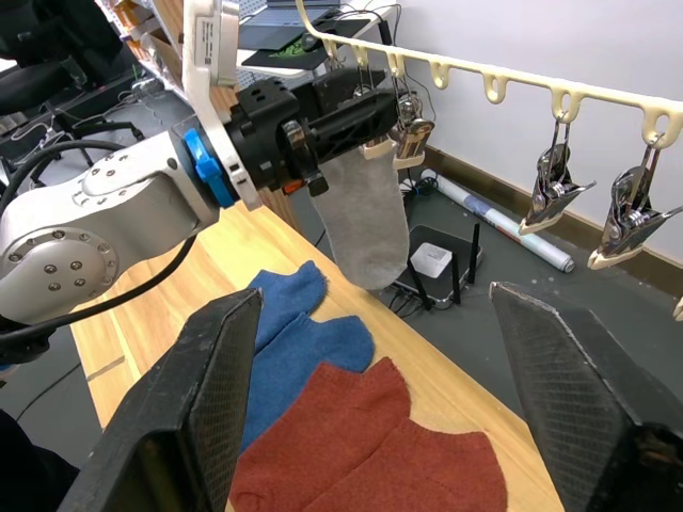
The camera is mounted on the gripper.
**How far from the camera would you say the spot at pixel column 25, row 197 is? Round it. Answer in a sentence.**
Measured from the camera, the spot at pixel column 25, row 197 is 0.23 m away.

**How far from the camera would you say the spot at pixel column 98, row 264 is? Round it. Answer in a sentence.**
Measured from the camera, the spot at pixel column 98, row 264 is 0.23 m away.

**How far from the camera would you say the spot at pixel column 531, row 248 is? Round it. Answer in a sentence.**
Measured from the camera, the spot at pixel column 531, row 248 is 1.13 m away.

**How far from the camera would you say the spot at pixel column 272, row 129 is? Round it. Answer in a sentence.**
Measured from the camera, the spot at pixel column 272, row 129 is 0.23 m away.

**How far from the camera would you say the spot at pixel column 280, row 239 is? Round it. Answer in a sentence.**
Measured from the camera, the spot at pixel column 280, row 239 is 0.54 m away.

**How far from the camera would you say the spot at pixel column 190, row 419 is? Round it. Answer in a sentence.**
Measured from the camera, the spot at pixel column 190, row 419 is 0.06 m away.

